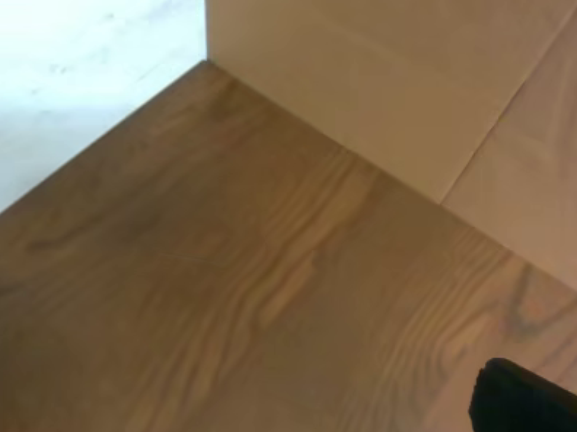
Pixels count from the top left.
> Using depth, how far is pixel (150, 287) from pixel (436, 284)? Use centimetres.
33.5
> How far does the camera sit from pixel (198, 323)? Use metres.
0.524
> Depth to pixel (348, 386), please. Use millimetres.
509
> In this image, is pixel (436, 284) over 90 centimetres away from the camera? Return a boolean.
False
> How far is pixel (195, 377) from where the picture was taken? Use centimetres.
49.3
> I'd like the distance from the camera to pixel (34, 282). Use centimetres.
52.4
